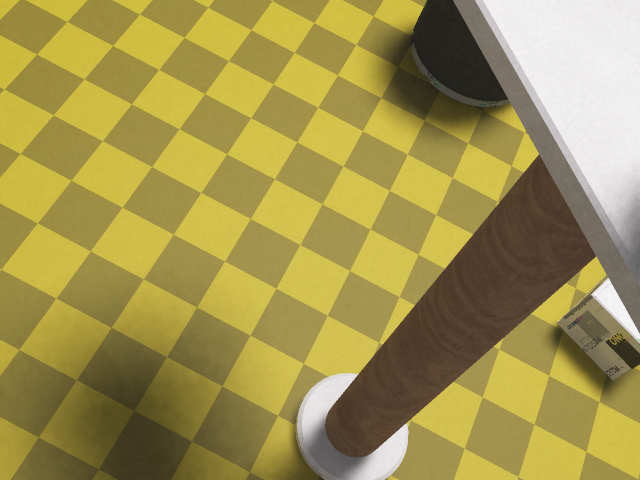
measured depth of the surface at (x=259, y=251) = 0.449 m
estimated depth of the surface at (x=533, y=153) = 0.531 m
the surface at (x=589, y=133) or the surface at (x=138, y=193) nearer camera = The surface at (x=589, y=133)
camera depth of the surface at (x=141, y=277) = 0.425 m
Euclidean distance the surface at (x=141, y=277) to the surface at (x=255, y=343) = 0.068 m
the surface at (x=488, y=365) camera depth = 0.449 m
